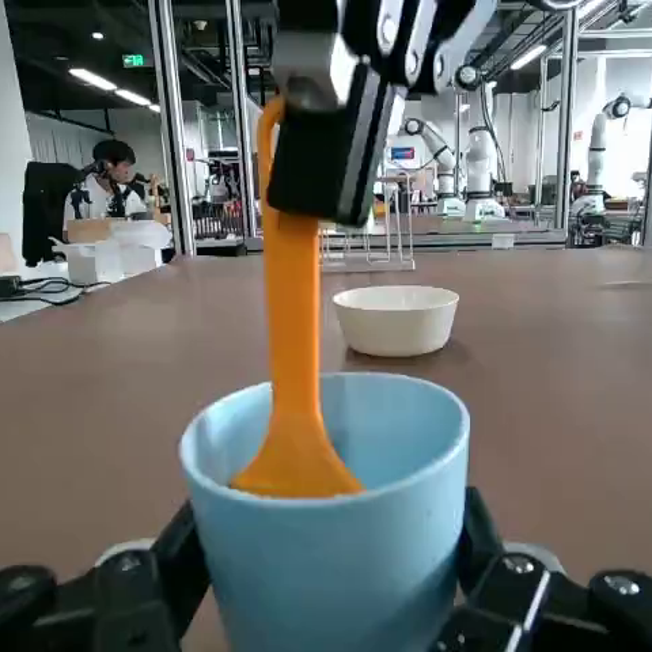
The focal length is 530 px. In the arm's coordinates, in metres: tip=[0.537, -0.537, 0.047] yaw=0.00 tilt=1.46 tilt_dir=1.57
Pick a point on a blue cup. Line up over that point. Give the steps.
Blue cup: at (328, 510)
Where the gripper would land: (349, 646)
Offset right in the image ≈ 0.002 m
Offset up in the image ≈ -0.051 m, after correcting for the viewing angle (in raw pixels, the point is above the landing spot)
Image right, in the arm's axes = (cos(yaw), sin(yaw)) = (cos(0.00), sin(0.00)) = (1.000, 0.000)
Image up, in the arm's axes = (-sin(yaw), cos(yaw)) = (0.000, 1.000)
Move = offset right × image right + offset up × image up = 0.002 × (1.000, 0.000) + (-0.051) × (0.000, 1.000) = (0.002, -0.051) m
Target = tip + move = (0.537, -0.537) + (0.002, -0.051) = (0.539, -0.588) m
Distance to move = √(0.002² + (-0.051)²) = 0.051 m
Lined up already (within 0.02 m)? 0.051 ≥ 0.02, so no
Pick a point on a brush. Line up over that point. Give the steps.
Brush: at (288, 341)
Where the gripper would land: (349, 646)
Offset right in the image ≈ -0.008 m
Offset up in the image ≈ -0.021 m, after correcting for the viewing angle (in raw pixels, the point is above the landing spot)
Image right, in the arm's axes = (cos(yaw), sin(yaw)) = (cos(0.00), sin(0.00)) = (1.000, 0.000)
Image up, in the arm's axes = (-sin(yaw), cos(yaw)) = (0.000, 1.000)
Move = offset right × image right + offset up × image up = -0.008 × (1.000, 0.000) + (-0.021) × (0.000, 1.000) = (-0.008, -0.021) m
Target = tip + move = (0.537, -0.537) + (-0.008, -0.021) = (0.529, -0.558) m
Distance to move = √((-0.008)² + (-0.021)²) = 0.022 m
Lined up already (within 0.02 m)? 0.022 ≥ 0.02, so no
